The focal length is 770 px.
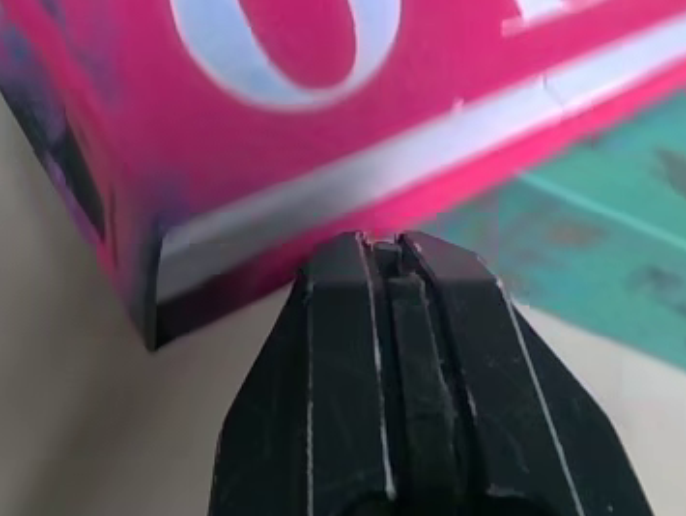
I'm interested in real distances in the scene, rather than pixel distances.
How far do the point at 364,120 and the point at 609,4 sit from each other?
0.052 m

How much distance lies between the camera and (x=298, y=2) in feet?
0.307

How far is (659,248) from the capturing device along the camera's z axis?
12.8cm

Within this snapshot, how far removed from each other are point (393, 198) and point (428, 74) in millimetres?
17

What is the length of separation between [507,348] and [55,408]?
7.3 centimetres

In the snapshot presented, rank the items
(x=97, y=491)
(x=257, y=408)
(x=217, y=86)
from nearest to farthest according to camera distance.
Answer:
(x=257, y=408) < (x=217, y=86) < (x=97, y=491)

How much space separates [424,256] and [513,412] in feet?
0.083

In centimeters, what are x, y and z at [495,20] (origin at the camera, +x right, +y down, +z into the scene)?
(2.1, -3.3, 10.5)

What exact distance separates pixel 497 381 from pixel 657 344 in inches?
3.73

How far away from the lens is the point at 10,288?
120 millimetres

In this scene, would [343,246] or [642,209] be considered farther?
[642,209]

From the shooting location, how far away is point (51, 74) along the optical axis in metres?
0.082

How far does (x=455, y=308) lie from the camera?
73 millimetres

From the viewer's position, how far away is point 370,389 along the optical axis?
6.5 cm

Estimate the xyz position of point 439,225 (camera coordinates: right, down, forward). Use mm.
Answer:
(15, -5, 120)

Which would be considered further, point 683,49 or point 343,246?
point 683,49

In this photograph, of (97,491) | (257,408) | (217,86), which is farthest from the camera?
(97,491)

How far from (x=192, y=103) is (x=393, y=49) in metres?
0.028

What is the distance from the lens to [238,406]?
0.066 meters

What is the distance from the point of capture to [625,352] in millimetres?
151

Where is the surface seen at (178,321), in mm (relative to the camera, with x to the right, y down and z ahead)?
(-20, 8, 93)

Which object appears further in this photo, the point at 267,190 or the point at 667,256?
the point at 667,256

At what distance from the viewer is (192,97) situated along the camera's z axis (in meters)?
0.084
